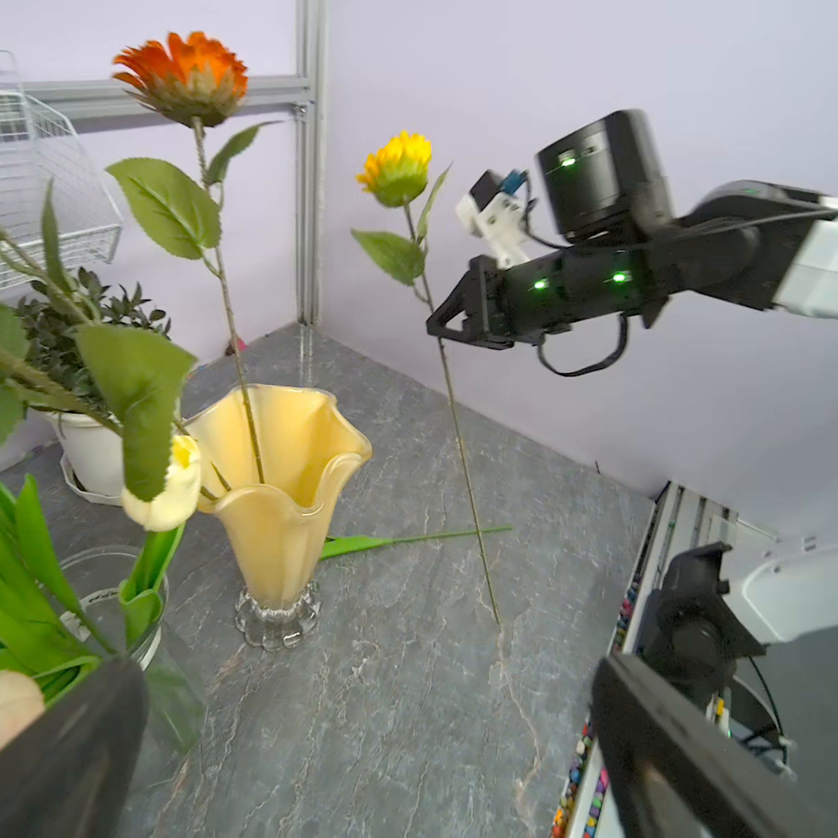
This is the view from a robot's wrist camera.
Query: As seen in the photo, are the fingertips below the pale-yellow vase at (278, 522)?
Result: yes
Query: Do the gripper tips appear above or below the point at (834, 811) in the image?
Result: above
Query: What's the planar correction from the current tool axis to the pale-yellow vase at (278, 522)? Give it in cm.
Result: left by 5.9 cm and down by 13.3 cm
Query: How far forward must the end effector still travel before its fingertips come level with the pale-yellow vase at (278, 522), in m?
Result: 0.209 m
